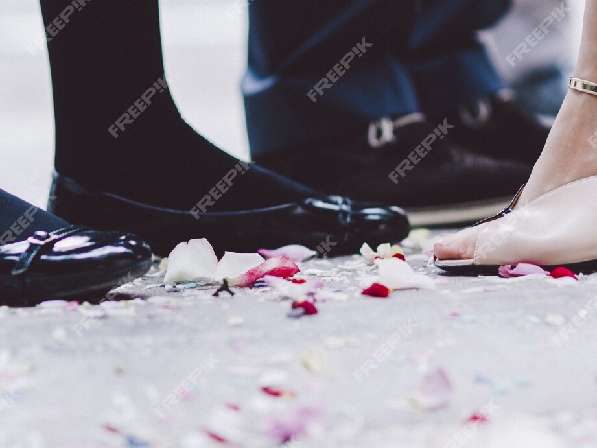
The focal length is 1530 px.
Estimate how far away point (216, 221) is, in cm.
97.6
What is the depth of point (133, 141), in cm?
98.1
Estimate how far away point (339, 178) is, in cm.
115.7
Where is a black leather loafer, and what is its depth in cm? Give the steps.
Position in the image: (239, 225)
Endpoints: (47, 207), (408, 230)
Span in pixels = √((408 − 47)² + (230 − 207)²) = 362 px
Physical span ≈ 23.0 cm
Depth = focal length × physical span / span in pixels = 1530 × 23.0 / 362 = 97.2 cm
